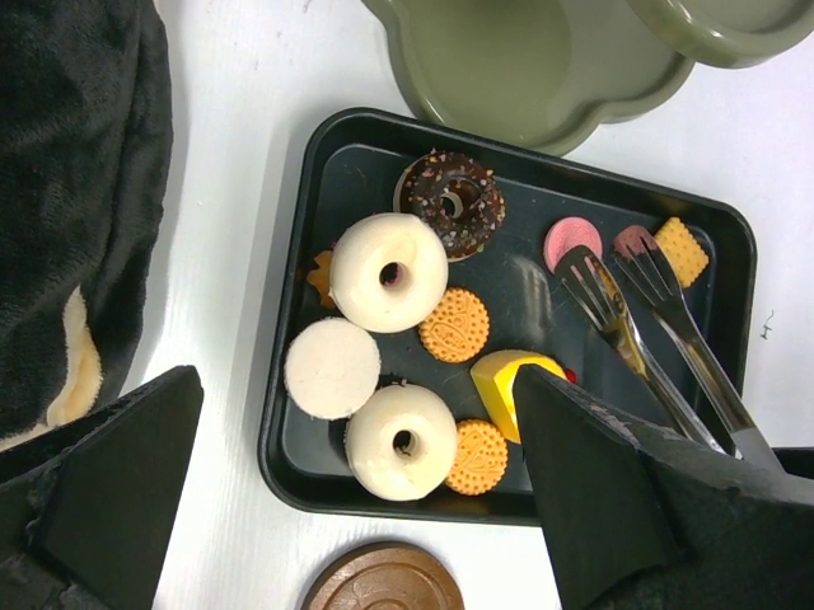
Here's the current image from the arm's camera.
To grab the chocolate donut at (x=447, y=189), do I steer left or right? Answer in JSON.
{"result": "right"}

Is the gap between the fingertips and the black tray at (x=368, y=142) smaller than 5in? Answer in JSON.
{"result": false}

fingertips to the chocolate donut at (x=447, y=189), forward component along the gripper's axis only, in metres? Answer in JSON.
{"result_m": 0.191}

